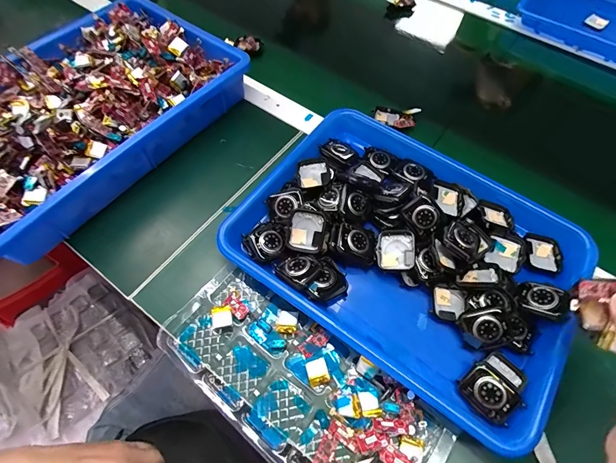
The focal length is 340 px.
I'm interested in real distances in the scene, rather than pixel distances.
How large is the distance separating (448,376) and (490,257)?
12.9 cm

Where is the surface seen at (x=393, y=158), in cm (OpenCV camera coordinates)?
(10.2, -8.7, 40.6)

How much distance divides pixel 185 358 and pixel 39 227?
19.9 cm

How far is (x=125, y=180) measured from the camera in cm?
40.7

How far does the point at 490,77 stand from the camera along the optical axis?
1109 mm

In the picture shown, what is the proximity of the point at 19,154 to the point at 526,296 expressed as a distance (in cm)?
55.4

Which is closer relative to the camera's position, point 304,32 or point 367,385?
point 367,385

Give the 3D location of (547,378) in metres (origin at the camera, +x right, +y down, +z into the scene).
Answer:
(0.201, 0.123, 0.284)

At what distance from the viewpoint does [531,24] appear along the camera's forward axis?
601 mm

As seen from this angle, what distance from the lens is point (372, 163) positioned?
0.40 meters

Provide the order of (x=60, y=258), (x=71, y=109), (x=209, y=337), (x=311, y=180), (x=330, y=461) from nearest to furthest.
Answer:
(x=330, y=461) → (x=209, y=337) → (x=311, y=180) → (x=71, y=109) → (x=60, y=258)

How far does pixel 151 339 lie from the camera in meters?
0.85

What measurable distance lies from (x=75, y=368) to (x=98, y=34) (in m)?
0.73

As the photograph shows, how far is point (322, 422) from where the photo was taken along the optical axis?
0.951 feet

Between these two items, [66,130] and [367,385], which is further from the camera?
[66,130]

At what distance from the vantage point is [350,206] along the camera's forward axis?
35.0 cm

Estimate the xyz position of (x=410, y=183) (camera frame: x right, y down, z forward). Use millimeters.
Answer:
(113, -53, 375)

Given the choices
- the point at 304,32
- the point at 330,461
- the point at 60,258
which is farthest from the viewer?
the point at 304,32

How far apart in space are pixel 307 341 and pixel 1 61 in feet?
1.79

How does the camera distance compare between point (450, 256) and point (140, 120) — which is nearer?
point (450, 256)

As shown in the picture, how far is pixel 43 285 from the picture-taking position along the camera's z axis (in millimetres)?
1126

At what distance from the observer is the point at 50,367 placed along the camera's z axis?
81.4cm

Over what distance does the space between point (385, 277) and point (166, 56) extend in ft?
1.35
